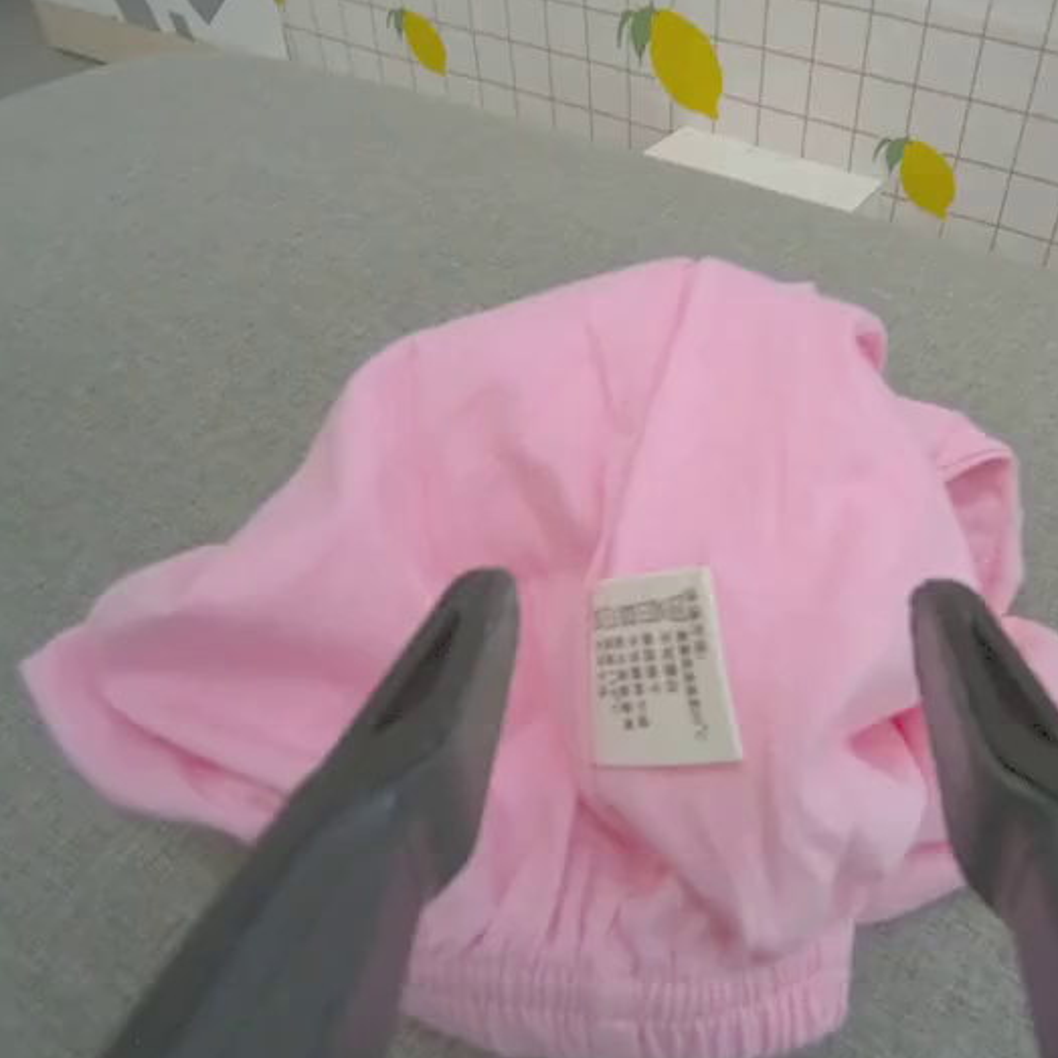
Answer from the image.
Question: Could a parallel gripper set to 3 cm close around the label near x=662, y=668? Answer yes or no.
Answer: yes

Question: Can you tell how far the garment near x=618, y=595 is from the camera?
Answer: ~14.8 cm

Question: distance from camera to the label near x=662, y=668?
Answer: ~14.3 cm

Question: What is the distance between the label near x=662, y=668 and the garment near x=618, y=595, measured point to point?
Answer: ~1.3 cm

